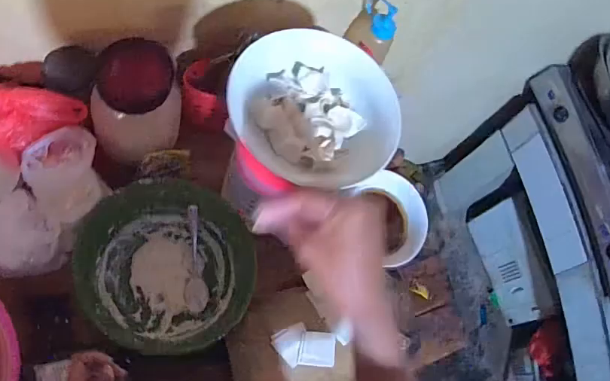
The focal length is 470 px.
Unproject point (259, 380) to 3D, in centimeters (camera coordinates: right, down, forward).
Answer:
(-5.4, 27.3, 62.6)

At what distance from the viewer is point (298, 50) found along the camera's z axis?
0.522 metres

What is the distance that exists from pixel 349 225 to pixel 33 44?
1.740 feet

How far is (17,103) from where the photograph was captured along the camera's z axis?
502mm

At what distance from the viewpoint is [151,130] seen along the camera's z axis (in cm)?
62.4

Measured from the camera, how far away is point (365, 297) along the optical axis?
1.122ft

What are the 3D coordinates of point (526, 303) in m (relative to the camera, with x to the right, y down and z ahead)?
(0.833, 0.420, 1.543)

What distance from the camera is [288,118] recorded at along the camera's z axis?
0.506 meters

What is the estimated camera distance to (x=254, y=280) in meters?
0.648

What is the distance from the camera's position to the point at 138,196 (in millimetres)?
646

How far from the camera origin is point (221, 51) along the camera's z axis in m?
0.716

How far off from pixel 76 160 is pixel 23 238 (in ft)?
0.418

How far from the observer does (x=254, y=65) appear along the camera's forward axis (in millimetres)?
487

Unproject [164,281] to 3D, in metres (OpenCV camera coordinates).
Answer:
(-0.200, 0.134, 0.643)
